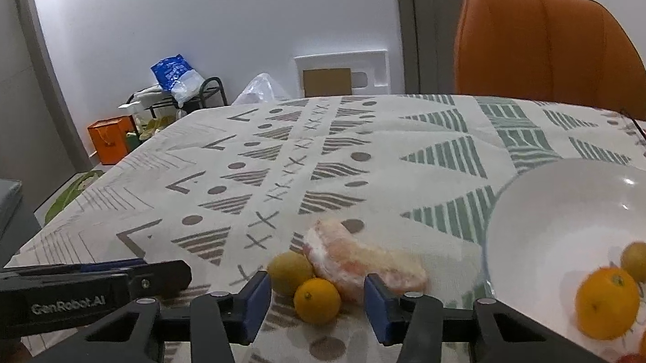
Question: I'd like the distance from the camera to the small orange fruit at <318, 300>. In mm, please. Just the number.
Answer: 170

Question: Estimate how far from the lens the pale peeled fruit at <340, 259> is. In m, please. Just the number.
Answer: 0.191

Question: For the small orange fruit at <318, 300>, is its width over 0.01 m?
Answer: Yes.

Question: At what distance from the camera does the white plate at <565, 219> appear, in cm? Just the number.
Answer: 18.3

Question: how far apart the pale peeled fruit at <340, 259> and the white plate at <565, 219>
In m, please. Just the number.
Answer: 0.155

